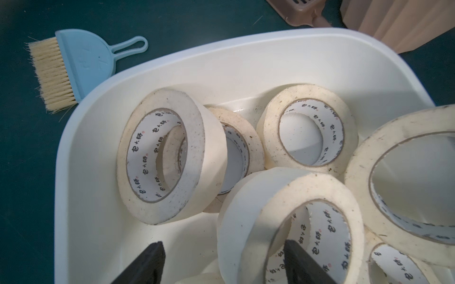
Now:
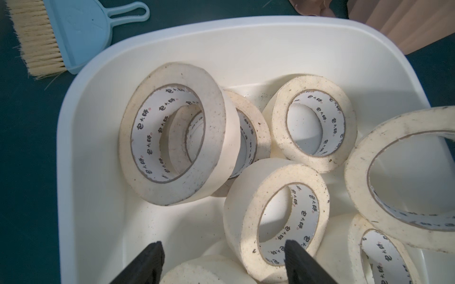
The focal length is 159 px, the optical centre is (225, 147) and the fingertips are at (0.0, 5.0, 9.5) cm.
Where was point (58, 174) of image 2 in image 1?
[56, 199]
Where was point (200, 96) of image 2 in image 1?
[182, 118]
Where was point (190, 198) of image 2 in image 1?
[176, 217]
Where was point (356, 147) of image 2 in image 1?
[354, 155]
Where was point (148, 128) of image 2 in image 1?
[144, 150]
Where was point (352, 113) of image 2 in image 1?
[350, 117]
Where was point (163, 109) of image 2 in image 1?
[157, 131]
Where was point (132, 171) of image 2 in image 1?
[127, 192]
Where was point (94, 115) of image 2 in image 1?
[91, 142]
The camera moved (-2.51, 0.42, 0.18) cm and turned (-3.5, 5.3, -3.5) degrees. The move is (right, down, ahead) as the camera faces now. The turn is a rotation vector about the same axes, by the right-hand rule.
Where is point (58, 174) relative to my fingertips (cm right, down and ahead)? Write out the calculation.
Match in image 1: (56, 199)
Lens distortion: small
With the camera's turn undone = (56, 199) rotated by (3.5, -5.3, 3.5) degrees = (22, 182)
Disparity in x = 22 − 58 = -36 px
Pixels from centre = 22 − 225 = -203 px
Depth = (focal length × move right − pixels from centre × move ahead) ÷ disparity = (159 × (-2.51) − (-203) × 0.18) ÷ (-36) = (-399.09 − (-36.54)) ÷ (-36) = -362.55 ÷ (-36) = 10.1 cm
Right of the camera = (x − centre x) × depth ÷ focal length = (58 − 225) × 10.1 ÷ 159 = -10.6 cm
Down from the camera = (y − centre y) × depth ÷ focal length = (174 − 147) × 10.1 ÷ 159 = 1.7 cm
Offset = (right, down, depth) − fingertips = (-10.6, 1.7, 10.1) − (0.0, 5.0, 9.5) = (-10.6, -3.3, 0.6) cm
Between the fingers? no
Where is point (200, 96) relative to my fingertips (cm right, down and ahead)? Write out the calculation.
Match in image 1: (182, 118)
Lens distortion: small
With the camera's turn undone = (182, 118) rotated by (3.5, -5.3, 3.5) degrees = (167, 104)
Disparity in x = 167 − 200 = -33 px
Pixels from centre = 167 − 225 = -58 px
Depth = (focal length × move right − pixels from centre × move ahead) ÷ disparity = (159 × (-2.51) − (-58) × 0.18) ÷ (-33) = (-399.09 − (-10.44)) ÷ (-33) = -388.65 ÷ (-33) = 11.8 cm
Right of the camera ≈ -1.9 cm
Down from the camera ≈ -3.6 cm
Offset = (right, down, depth) − fingertips = (-1.9, -3.6, 11.8) − (0.0, 5.0, 9.5) = (-1.9, -8.6, 2.3) cm
Between the fingers? no
